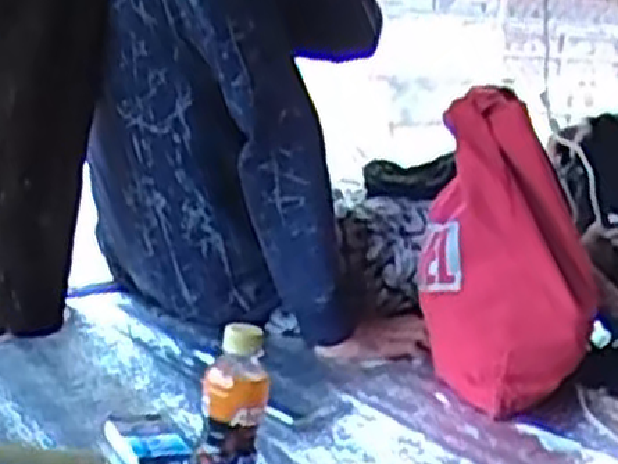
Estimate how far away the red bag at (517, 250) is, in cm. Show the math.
Edge pixels: (469, 90), (534, 405)
Actual size ≈ 35.7 cm
Size in the image = sqrt((534 - 469)^2 + (405 - 90)^2) = 322 px
Focal length ≈ 1080 px
Distance = focal length * actual size / size in the image = 1080 * 35.7 / 322 = 119.7 cm
